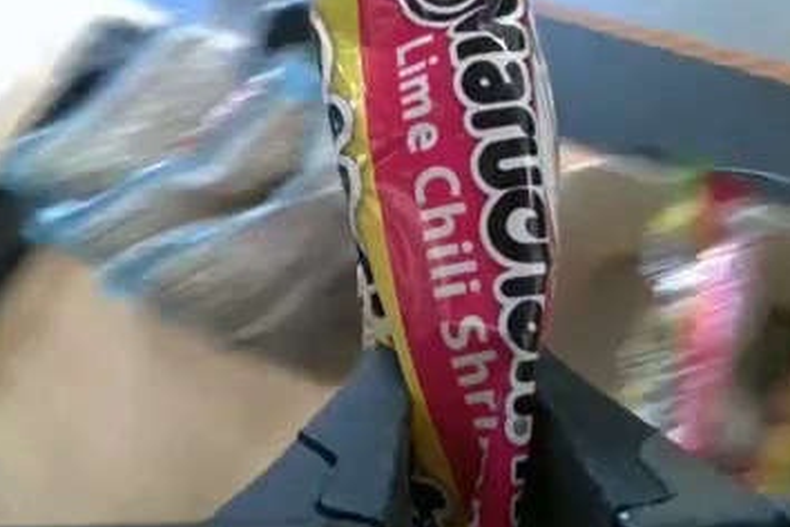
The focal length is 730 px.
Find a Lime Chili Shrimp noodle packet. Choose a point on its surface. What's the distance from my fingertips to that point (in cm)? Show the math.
Where the fingertips would meet: pixel (459, 377), depth ≈ 10.9 cm
Lime Chili Shrimp noodle packet: pixel (431, 61), depth ≈ 9.2 cm
Forward = object depth − fingertip depth = 9.2 − 10.9 = -1.7 cm
Right of the fingertips ≈ -0.5 cm
Down from the fingertips ≈ -4.3 cm
Total distance = √(forward² + right² + down²) = √((-1.7)² + (-0.5)² + (-4.3)²) = 4.7 cm
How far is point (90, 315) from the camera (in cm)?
46.4
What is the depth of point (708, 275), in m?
0.22
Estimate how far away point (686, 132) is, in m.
0.35
